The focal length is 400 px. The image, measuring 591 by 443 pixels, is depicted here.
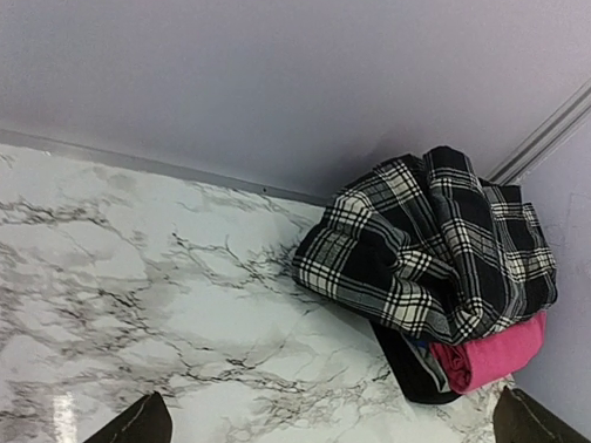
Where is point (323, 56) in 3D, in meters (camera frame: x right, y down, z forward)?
(0.024, -0.156, 0.352)

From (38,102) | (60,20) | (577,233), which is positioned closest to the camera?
(60,20)

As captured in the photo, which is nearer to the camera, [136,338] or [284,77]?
[136,338]

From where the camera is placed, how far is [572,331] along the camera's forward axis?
1.587 ft

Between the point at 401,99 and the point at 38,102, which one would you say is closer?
the point at 38,102

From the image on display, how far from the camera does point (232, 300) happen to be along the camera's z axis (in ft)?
1.089

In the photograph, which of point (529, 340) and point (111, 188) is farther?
point (529, 340)

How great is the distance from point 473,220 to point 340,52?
208 mm

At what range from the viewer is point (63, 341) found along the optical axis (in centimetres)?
22.8

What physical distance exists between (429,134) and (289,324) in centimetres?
30.7

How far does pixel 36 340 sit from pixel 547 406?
65.9cm

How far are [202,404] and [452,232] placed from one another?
0.862 feet

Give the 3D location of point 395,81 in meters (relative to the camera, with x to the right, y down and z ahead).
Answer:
(0.107, -0.152, 0.400)

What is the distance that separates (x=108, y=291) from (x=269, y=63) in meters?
0.238

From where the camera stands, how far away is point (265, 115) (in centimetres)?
39.1

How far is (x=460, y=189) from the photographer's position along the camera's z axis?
37.8 centimetres

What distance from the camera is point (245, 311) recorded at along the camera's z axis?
333 millimetres

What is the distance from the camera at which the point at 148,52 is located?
0.974ft

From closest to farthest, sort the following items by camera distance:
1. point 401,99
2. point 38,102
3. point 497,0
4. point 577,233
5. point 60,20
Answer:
point 60,20, point 38,102, point 497,0, point 401,99, point 577,233

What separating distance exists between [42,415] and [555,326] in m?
0.646

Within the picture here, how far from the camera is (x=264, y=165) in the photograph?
1.481ft

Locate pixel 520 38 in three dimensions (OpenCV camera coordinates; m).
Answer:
(0.265, -0.221, 0.384)

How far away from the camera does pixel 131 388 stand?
0.774 ft
